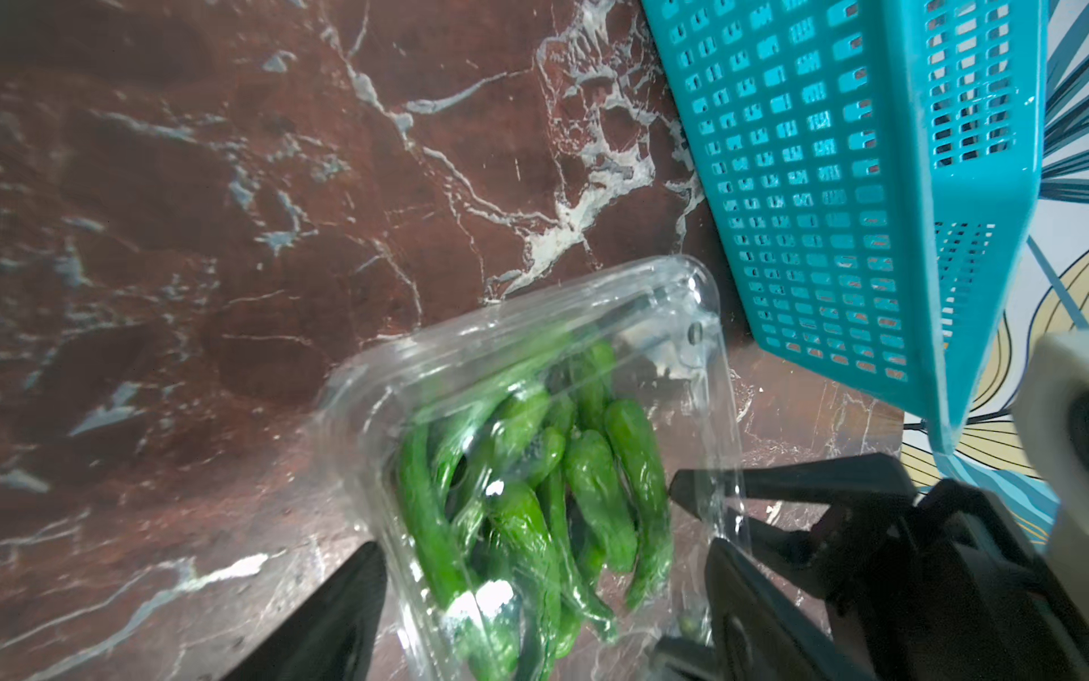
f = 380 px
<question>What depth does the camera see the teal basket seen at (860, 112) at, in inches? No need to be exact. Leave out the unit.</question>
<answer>6</answer>
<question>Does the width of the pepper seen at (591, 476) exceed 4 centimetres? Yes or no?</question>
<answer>no</answer>
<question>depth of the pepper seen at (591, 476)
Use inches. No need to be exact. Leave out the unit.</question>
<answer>6</answer>
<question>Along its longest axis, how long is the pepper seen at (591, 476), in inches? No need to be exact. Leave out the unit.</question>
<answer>2</answer>
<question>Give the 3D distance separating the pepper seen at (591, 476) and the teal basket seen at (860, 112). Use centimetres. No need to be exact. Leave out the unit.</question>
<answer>16</answer>
